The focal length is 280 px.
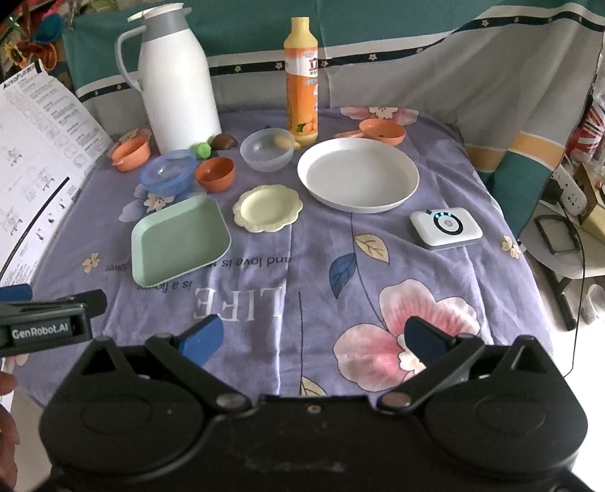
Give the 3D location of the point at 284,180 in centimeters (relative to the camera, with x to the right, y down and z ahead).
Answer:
(-4.4, -10.9, 43.4)

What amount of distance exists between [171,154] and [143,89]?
0.493ft

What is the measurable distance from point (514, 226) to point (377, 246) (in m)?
0.347

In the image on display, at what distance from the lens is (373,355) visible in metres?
0.254

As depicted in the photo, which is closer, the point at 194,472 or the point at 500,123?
the point at 194,472

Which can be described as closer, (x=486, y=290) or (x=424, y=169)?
(x=486, y=290)

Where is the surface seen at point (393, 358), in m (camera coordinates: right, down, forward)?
(0.079, 0.107, 0.250)

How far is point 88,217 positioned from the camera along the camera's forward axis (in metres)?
0.414

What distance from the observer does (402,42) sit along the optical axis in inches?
15.22

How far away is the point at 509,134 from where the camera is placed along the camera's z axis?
44.8 cm

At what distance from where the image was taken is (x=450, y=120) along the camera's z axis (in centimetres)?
54.7

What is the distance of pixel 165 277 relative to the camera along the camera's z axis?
1.061 feet

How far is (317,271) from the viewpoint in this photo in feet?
1.054

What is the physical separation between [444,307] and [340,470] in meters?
0.286

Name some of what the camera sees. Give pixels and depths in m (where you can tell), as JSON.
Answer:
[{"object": "clear bowl", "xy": [267, 150]}, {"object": "floral tablecloth", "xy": [265, 288], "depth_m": 0.311}, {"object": "large white plate", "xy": [357, 174], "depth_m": 0.436}, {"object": "white thermos jug", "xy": [176, 80], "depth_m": 0.391}, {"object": "small dark orange bowl", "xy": [216, 173]}, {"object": "blue bowl", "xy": [169, 172], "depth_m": 0.444}]

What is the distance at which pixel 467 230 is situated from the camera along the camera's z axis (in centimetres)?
33.7

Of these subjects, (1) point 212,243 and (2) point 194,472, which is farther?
(1) point 212,243

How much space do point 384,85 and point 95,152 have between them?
0.753 m
